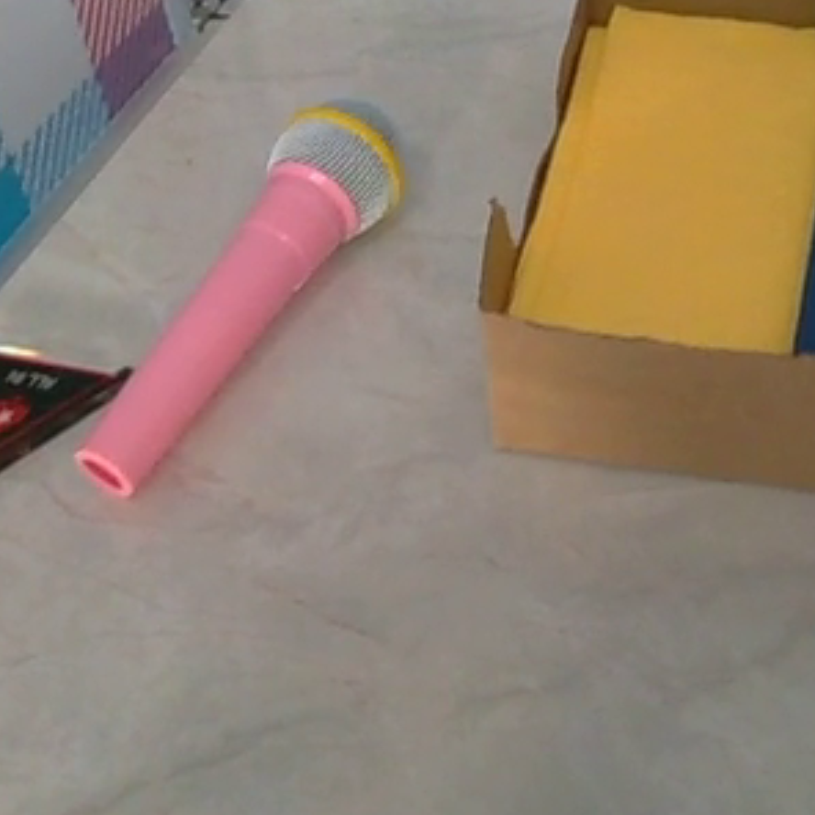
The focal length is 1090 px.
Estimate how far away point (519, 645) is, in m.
0.28
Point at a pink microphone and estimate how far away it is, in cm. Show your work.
Location: (243, 298)
Edges: (77, 456), (379, 123)
Size in the image = sqrt((379 - 77)**2 + (456 - 123)**2) = 450 px
Actual size ~ 16.0 cm
Depth = focal length * actual size / size in the image = 1090 * 16.0 / 450 = 38.8 cm
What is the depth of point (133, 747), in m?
0.28
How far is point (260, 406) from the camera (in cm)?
36.2
